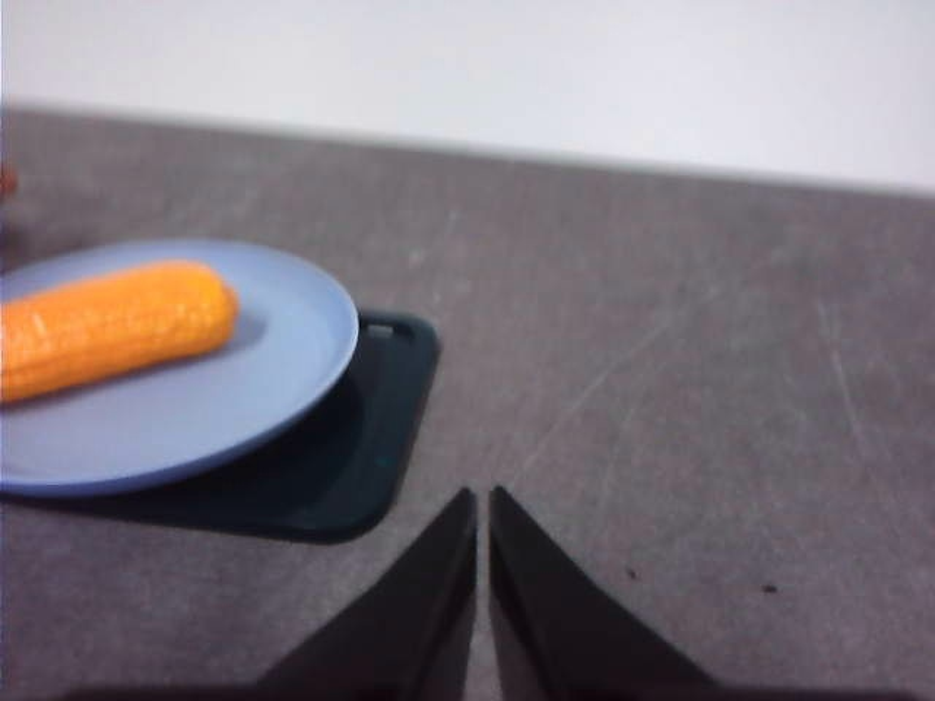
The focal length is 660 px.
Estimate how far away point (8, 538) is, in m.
0.250
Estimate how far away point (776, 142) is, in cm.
67.3
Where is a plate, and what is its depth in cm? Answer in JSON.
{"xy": [278, 365], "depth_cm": 33.3}
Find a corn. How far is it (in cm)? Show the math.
Location: (110, 329)
Edge pixels: (100, 276), (125, 375)
Size in the image = √((125 − 100)² + (375 − 276)²) = 102 px
Physical size ≈ 5.0 cm
Depth = focal length × physical size ÷ size in the image = 660 × 5.0 ÷ 102 = 32.4 cm
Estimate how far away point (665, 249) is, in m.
0.520
